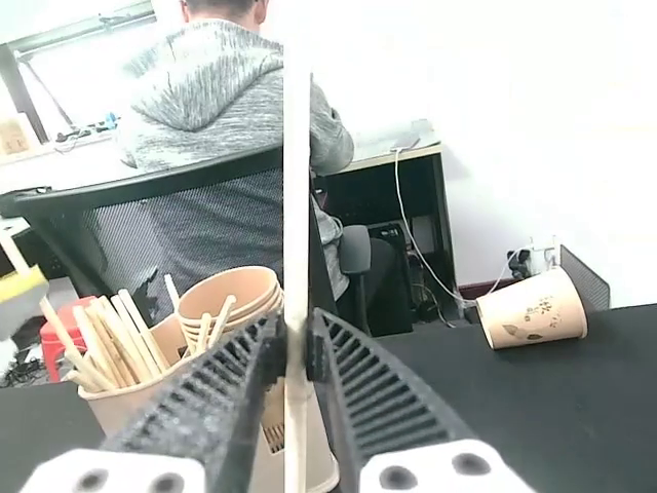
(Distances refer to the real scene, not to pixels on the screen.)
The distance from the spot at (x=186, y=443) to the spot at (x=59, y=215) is 0.82 metres.
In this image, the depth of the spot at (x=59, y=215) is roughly 0.78 metres.
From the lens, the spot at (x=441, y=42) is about 1.65 metres away.
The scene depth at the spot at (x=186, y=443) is 0.08 metres.
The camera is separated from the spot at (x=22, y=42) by 2.09 metres.
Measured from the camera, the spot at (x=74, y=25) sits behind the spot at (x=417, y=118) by 0.28 metres.
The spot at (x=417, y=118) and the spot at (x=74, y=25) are 1.56 metres apart.
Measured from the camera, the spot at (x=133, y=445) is 0.08 metres away.
